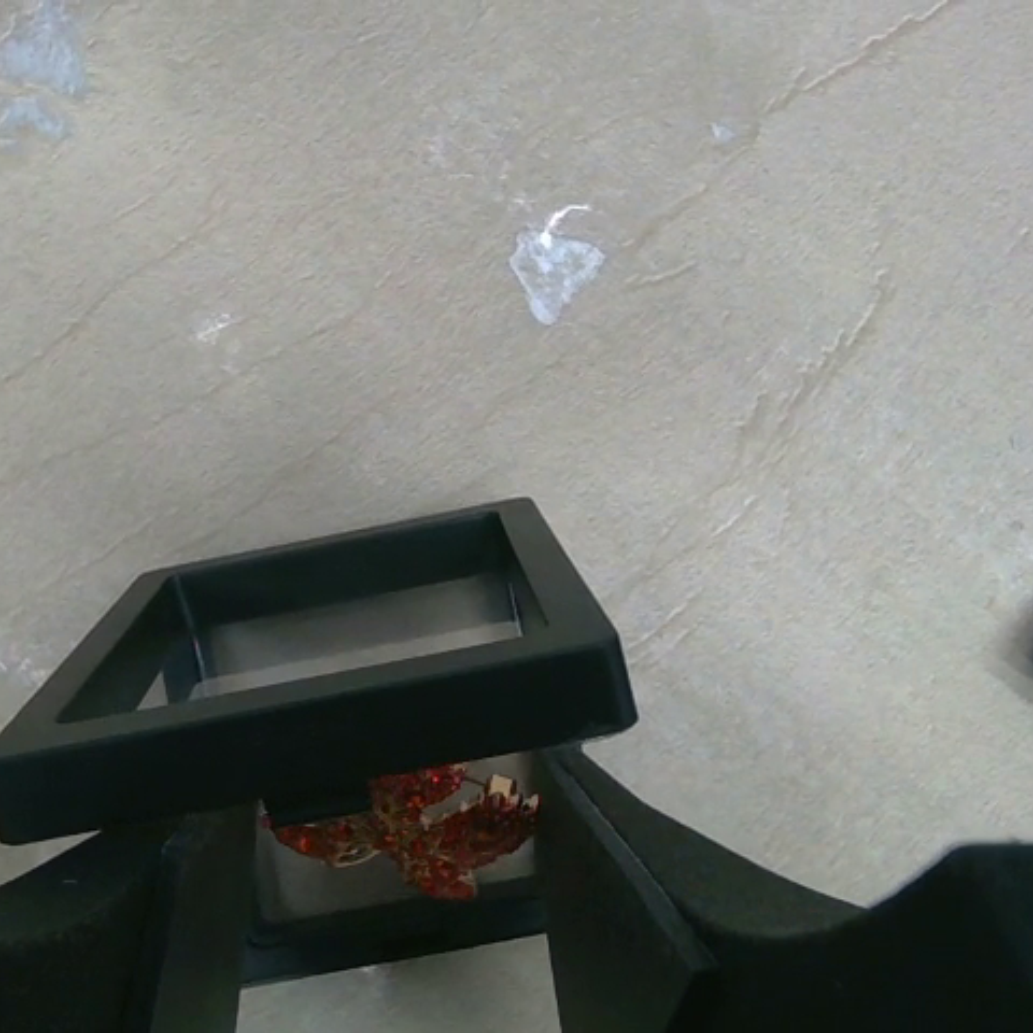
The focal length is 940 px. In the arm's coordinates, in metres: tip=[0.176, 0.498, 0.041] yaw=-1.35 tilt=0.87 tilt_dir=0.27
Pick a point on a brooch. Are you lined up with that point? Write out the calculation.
Brooch: at (414, 823)
Spot straight below the gripper: (397, 758)
Gap right in the picture ≈ 0.003 m
Gap up in the picture ≈ -0.009 m
Picture right, in the arm's axes = (cos(yaw), sin(yaw)) = (cos(-1.35), sin(-1.35)) = (0.219, -0.976)
Picture up, in the arm's axes = (-sin(yaw), cos(yaw)) = (0.976, 0.219)
Move = gap right × picture right + gap up × picture up = 0.003 × (0.219, -0.976) + (-0.009) × (0.976, 0.219) = (-0.008, -0.005) m
New position = tip + move = (0.176, 0.498) + (-0.008, -0.005) = (0.168, 0.493) m
Length of the move = √((-0.008)² + (-0.005)²) = 0.009 m
Lined up (within 0.02 m)? 0.009 < 0.02, so yes
